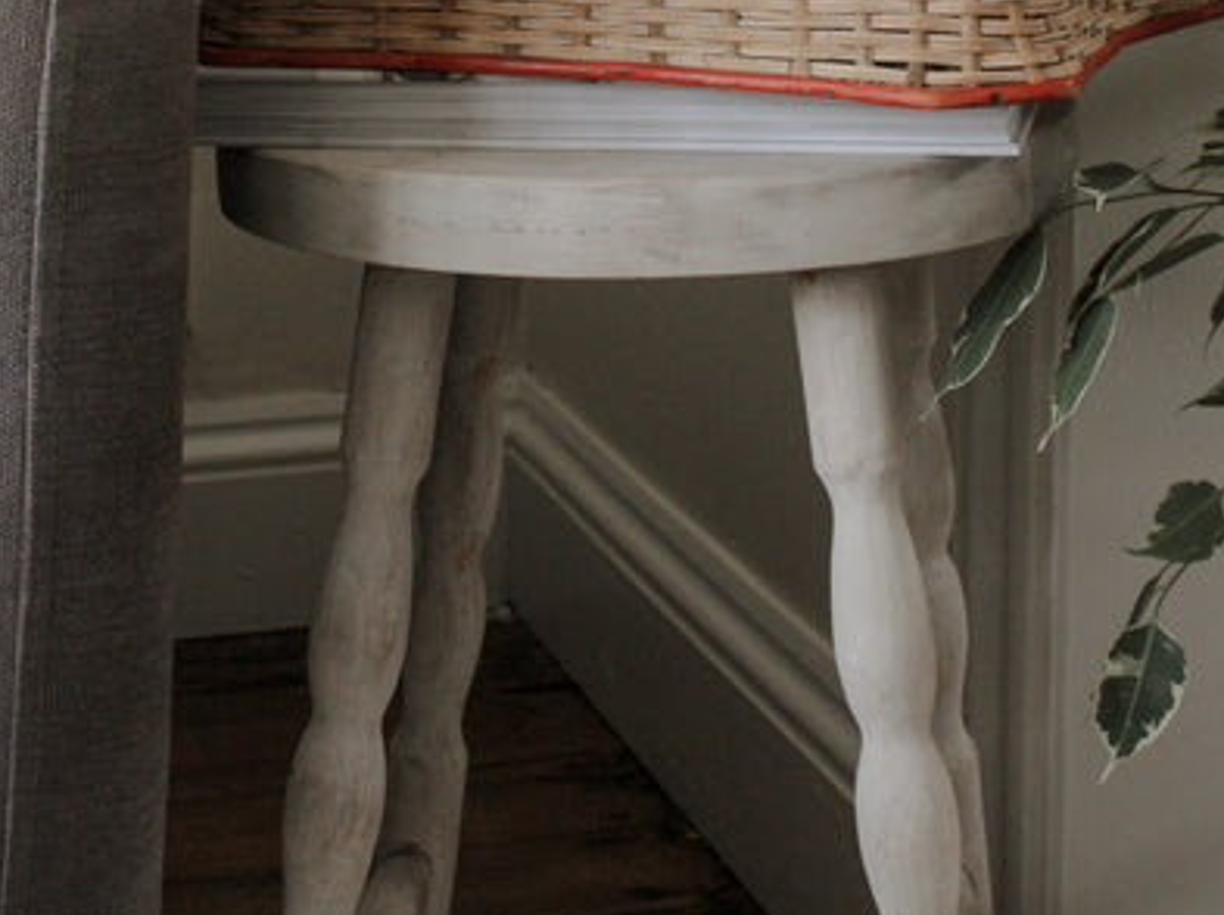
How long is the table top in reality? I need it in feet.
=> 1.0
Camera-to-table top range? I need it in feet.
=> 4.3
